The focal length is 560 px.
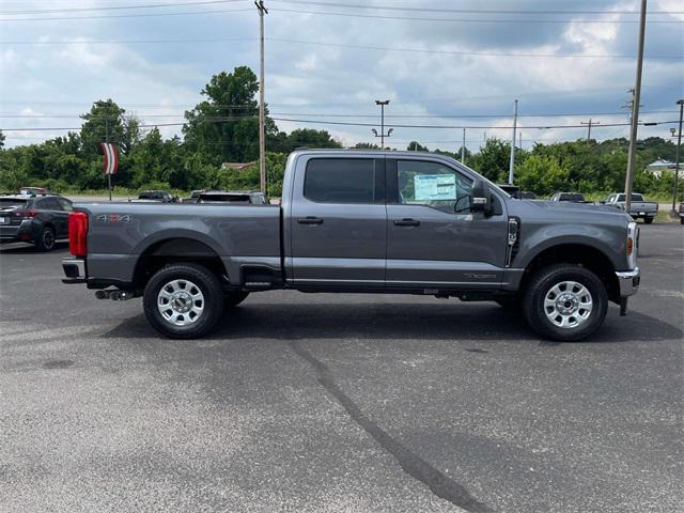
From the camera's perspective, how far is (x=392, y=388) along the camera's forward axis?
4723mm

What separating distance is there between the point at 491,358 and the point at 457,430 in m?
1.81

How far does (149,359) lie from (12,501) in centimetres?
257

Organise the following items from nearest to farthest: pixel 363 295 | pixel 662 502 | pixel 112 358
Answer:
pixel 662 502, pixel 112 358, pixel 363 295

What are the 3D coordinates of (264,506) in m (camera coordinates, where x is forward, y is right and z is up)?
(2.96, -0.41, -1.32)

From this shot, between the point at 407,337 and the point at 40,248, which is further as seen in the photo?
the point at 40,248

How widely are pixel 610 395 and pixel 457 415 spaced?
1.41m

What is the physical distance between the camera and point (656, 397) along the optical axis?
4578 millimetres

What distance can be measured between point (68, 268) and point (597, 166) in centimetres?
6867

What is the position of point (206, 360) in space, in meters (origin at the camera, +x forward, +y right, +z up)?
(5.49, -1.33, -1.03)

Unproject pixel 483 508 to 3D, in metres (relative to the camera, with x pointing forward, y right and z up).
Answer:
(2.95, 0.75, -1.33)

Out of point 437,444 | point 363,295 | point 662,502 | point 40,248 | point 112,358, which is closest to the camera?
point 662,502

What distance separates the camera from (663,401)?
4.48 meters

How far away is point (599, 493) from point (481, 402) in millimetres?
1373

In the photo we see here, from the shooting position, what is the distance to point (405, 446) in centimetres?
367

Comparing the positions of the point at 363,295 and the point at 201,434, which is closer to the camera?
the point at 201,434

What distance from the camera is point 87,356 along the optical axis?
562 cm

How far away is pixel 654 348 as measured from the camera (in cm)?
598

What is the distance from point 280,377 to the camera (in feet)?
16.4

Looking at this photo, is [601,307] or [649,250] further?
[649,250]

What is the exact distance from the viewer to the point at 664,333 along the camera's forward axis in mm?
6594

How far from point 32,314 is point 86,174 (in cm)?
6669

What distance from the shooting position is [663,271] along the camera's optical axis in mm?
11844
